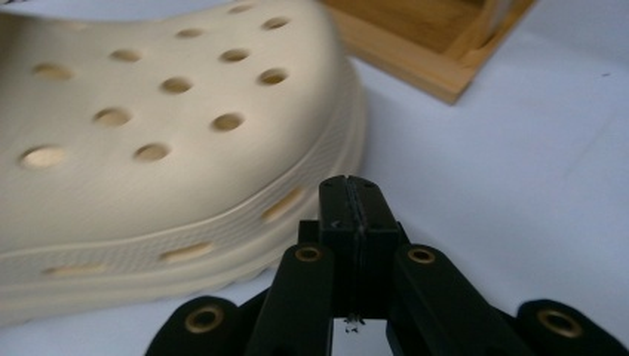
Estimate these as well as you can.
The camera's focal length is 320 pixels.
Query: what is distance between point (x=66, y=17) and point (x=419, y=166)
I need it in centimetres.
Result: 28.8
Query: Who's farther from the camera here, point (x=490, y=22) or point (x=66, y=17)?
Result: point (x=66, y=17)
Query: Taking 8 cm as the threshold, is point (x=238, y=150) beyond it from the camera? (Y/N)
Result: Y
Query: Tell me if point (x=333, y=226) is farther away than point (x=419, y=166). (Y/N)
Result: N
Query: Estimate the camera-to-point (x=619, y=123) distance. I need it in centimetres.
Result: 15.9
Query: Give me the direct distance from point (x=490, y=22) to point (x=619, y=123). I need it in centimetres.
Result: 8.1
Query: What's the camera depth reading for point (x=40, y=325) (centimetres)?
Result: 14.4
